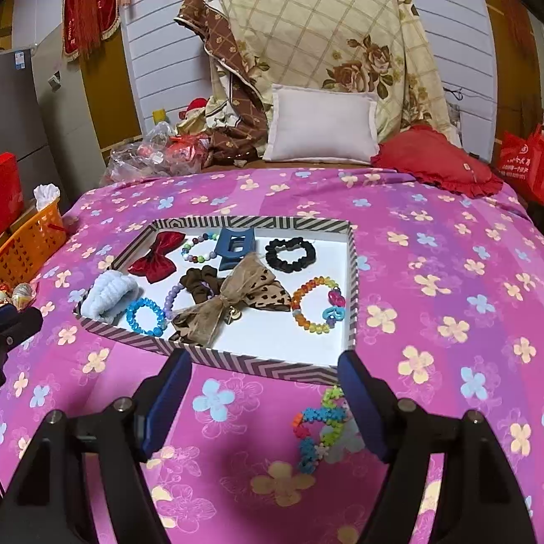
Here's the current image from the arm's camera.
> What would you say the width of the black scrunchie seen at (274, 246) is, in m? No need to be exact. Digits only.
0.07
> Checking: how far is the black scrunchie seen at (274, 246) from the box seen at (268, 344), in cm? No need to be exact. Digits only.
15
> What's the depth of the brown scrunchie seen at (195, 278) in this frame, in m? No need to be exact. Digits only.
0.30
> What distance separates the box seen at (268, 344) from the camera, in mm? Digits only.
247
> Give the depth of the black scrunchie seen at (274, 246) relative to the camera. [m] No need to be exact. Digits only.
0.34
